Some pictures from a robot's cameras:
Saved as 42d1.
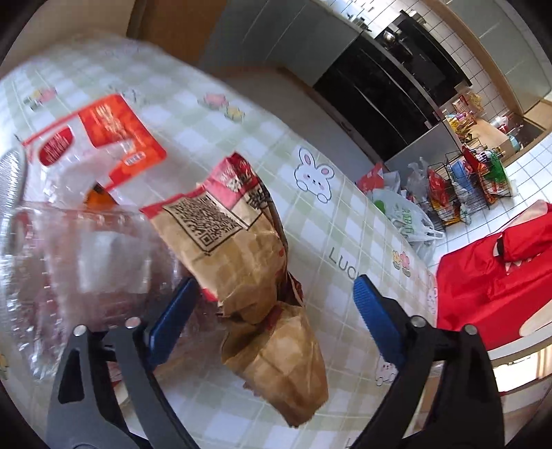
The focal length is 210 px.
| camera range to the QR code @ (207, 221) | 109 mm. |
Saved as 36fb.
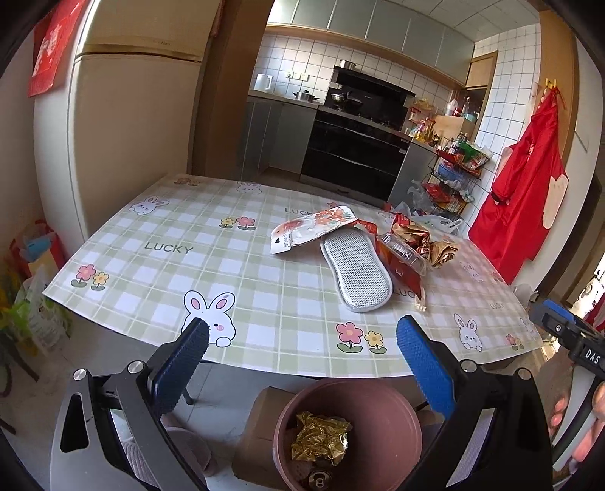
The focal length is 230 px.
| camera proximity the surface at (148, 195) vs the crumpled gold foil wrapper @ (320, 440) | The crumpled gold foil wrapper @ (320, 440). |
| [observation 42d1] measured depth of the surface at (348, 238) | 308 mm. |
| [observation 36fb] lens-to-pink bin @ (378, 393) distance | 367 mm. |
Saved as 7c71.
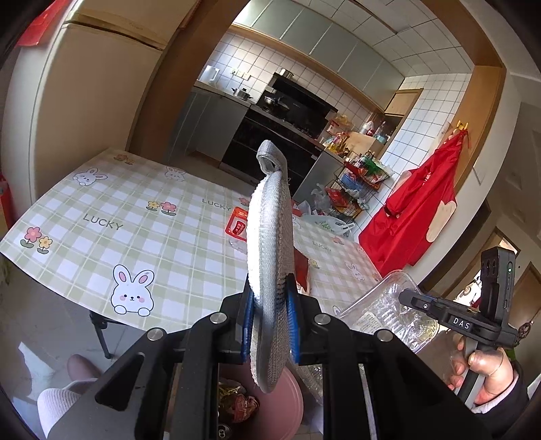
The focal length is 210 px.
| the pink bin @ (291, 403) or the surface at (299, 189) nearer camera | The pink bin @ (291, 403). |
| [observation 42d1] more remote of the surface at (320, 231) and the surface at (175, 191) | The surface at (320, 231). |
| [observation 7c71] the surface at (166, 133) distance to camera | 905 mm. |
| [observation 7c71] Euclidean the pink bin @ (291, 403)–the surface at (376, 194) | 1766 mm. |
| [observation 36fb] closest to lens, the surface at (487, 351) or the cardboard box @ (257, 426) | The surface at (487, 351). |
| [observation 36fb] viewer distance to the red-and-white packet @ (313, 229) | 422 mm. |
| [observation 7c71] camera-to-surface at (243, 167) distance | 2232 mm. |
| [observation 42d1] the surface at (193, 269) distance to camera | 87 mm. |
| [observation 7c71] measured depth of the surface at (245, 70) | 2098 mm. |
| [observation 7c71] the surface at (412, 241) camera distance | 942 mm. |
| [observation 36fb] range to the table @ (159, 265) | 329 mm. |
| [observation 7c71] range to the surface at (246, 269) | 454 mm. |
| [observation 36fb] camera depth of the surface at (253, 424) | 461 mm. |
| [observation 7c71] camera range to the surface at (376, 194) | 1685 mm. |
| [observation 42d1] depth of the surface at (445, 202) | 993 mm. |
